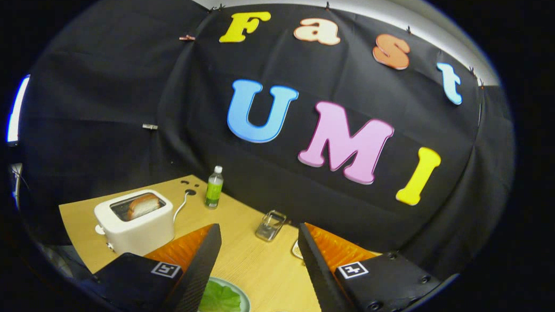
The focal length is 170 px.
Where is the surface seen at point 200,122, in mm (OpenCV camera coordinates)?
(-428, -214, 892)

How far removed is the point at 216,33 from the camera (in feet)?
2.63

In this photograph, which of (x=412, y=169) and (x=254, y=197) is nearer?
(x=412, y=169)

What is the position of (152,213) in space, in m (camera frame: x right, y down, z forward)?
(-0.296, 0.160, 0.320)

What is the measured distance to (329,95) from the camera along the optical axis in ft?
2.23

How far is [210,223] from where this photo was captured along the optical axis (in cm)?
58.5

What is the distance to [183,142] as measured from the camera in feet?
3.12

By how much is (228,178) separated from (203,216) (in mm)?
303

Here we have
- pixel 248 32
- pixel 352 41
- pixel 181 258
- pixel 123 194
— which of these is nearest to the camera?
pixel 181 258

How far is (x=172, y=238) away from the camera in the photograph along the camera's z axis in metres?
0.41

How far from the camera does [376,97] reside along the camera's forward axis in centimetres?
62.1

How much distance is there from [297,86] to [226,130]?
428mm

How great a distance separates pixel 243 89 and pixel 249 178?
50.1cm

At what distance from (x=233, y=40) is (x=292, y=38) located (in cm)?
35.1

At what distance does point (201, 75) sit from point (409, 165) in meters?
1.21

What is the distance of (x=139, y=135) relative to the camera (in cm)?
80.7

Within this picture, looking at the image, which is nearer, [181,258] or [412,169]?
[181,258]

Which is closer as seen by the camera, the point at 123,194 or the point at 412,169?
the point at 123,194

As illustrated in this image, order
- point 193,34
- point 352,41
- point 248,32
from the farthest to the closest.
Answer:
point 193,34 > point 248,32 > point 352,41

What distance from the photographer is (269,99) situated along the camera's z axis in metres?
0.76

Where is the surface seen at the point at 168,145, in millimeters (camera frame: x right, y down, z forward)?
(-686, -76, 954)

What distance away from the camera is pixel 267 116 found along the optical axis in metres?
0.77

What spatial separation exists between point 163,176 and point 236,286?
1.00 meters
